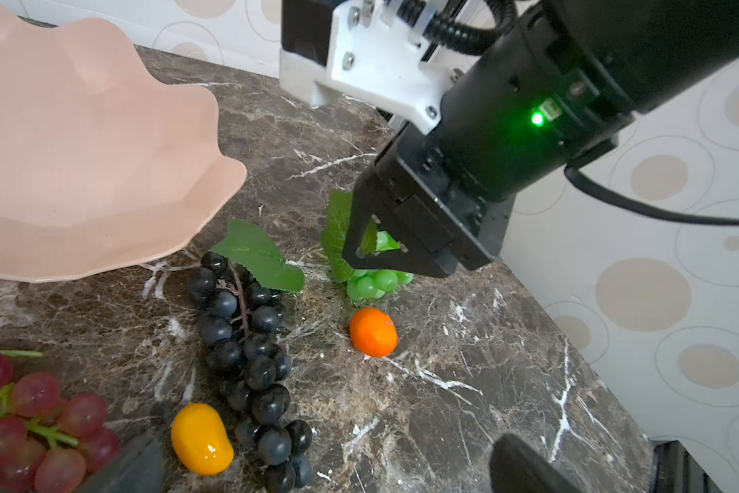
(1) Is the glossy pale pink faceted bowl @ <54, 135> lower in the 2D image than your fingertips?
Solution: No.
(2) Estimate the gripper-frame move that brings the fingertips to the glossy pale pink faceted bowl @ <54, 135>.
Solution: Left 21 cm / up 5 cm / forward 22 cm.
